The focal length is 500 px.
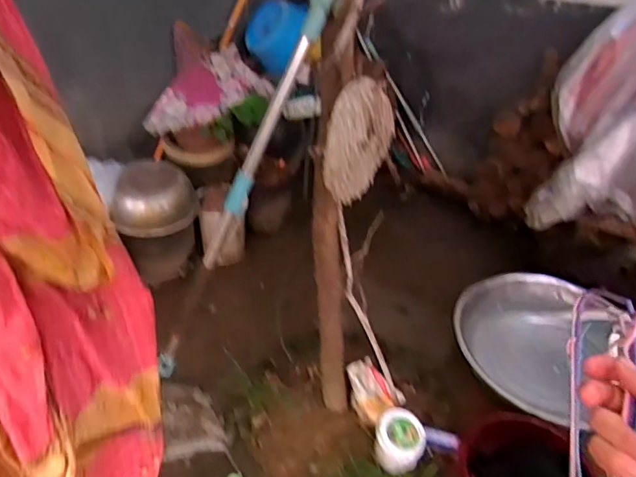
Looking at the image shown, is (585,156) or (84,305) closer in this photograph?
(84,305)

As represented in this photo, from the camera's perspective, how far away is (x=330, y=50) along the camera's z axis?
86.1 cm

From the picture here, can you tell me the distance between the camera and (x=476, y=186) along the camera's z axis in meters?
2.163

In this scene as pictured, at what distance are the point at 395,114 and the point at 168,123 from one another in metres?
1.119

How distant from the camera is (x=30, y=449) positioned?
0.523 m

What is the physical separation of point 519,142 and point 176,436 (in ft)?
5.052

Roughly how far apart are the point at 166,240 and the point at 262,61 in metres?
0.884

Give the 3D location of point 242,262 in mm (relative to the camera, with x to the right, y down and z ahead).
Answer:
(-303, 97, 1990)

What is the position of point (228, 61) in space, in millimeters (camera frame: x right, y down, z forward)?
(-372, -737, 2073)

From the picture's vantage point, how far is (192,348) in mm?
1873

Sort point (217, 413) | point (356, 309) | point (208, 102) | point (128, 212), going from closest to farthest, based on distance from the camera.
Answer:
point (356, 309), point (217, 413), point (128, 212), point (208, 102)

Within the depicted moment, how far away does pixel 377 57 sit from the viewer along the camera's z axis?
236.1 centimetres

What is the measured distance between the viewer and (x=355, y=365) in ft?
5.162

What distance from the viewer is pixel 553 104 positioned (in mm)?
1665

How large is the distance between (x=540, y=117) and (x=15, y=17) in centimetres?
172.6

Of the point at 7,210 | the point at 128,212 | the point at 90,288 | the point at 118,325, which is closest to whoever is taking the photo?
the point at 7,210

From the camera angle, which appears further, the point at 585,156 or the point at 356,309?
the point at 585,156

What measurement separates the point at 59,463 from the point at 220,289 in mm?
1398

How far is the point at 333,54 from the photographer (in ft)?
2.825

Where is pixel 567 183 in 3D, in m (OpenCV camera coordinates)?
(0.800, -0.178, 1.626)

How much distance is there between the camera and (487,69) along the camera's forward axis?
206.7 cm

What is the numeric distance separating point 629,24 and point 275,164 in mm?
1280

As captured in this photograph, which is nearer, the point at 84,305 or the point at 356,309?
the point at 84,305
